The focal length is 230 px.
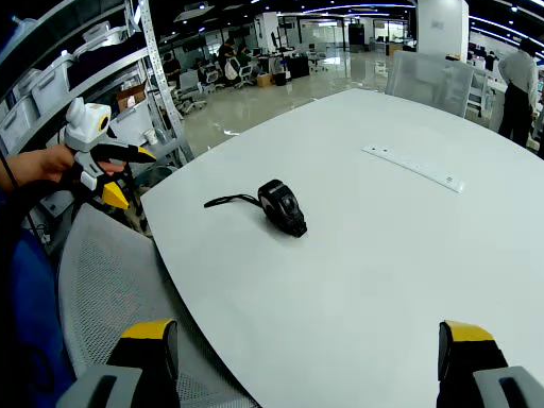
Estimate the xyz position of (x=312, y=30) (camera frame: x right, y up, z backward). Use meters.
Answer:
(0.898, 4.703, -4.672)

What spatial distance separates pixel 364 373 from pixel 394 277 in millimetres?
156

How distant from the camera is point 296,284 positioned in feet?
1.102

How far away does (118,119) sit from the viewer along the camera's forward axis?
1.050 metres

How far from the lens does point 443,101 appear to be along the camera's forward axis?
2.481 ft

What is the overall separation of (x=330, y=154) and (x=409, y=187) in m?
0.231

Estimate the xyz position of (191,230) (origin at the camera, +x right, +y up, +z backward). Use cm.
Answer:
(-18.3, -5.6, -48.9)

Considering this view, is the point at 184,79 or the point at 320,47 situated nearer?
the point at 184,79

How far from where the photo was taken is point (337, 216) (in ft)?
1.381

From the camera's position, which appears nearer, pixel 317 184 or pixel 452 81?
pixel 317 184

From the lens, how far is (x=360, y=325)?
0.261 metres

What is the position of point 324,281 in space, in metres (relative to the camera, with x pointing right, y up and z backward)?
(0.080, -0.120, -0.329)

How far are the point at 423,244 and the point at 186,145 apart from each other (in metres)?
1.185

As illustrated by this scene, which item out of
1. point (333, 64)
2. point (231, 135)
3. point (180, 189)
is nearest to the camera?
point (180, 189)

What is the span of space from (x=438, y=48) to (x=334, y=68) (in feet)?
8.595

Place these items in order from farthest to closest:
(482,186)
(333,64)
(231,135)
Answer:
1. (333,64)
2. (231,135)
3. (482,186)

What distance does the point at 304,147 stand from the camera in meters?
0.648

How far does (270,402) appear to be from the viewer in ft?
0.686

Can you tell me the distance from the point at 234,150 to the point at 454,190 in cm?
64.9

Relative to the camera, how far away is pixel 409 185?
0.438 m

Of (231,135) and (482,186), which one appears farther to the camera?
(231,135)

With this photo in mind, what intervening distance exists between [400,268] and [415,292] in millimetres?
50

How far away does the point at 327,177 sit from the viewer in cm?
51.3
